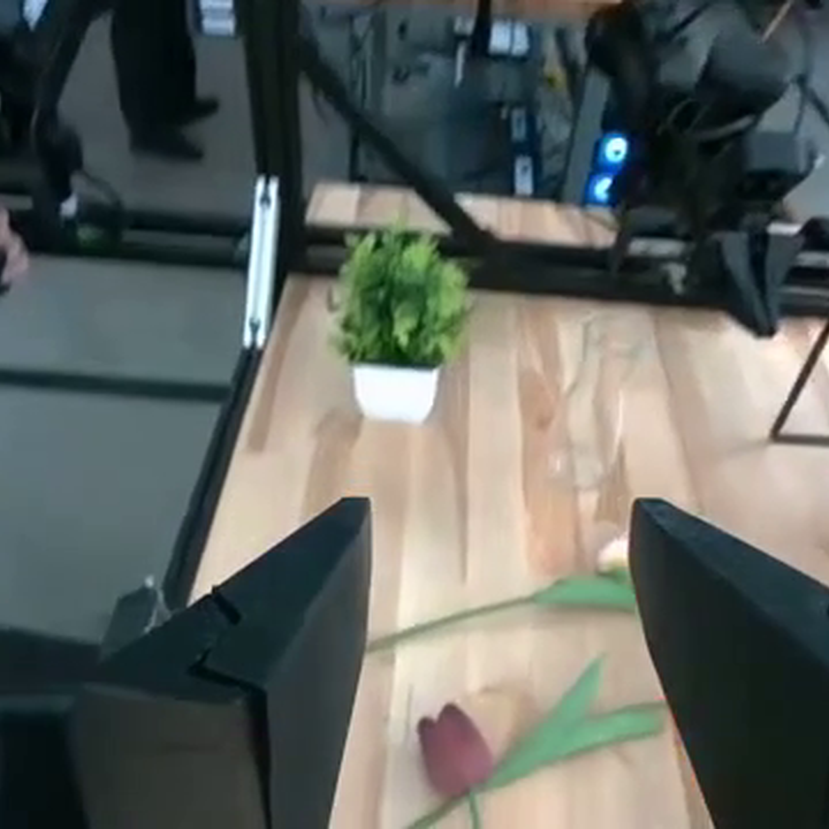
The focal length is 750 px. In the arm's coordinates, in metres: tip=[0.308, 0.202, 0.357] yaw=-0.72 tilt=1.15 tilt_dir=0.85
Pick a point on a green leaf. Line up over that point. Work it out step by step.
Green leaf: at (581, 590)
Spot straight below the gripper: below the picture
Error right in the picture ≈ 0.087 m
Error up in the picture ≈ 0.218 m
Picture right, in the arm's axes = (cos(yaw), sin(yaw)) = (cos(-0.72), sin(-0.72)) = (0.752, -0.659)
Picture up, in the arm's axes = (-sin(yaw), cos(yaw)) = (0.659, 0.752)
Move = error right × picture right + error up × picture up = 0.087 × (0.752, -0.659) + 0.218 × (0.659, 0.752) = (0.209, 0.107) m
New position = tip + move = (0.308, 0.202) + (0.209, 0.107) = (0.517, 0.309) m
Distance to move = √(0.209² + 0.107²) = 0.235 m
Lined up already (within 0.02 m)? 0.235 ≥ 0.02, so no
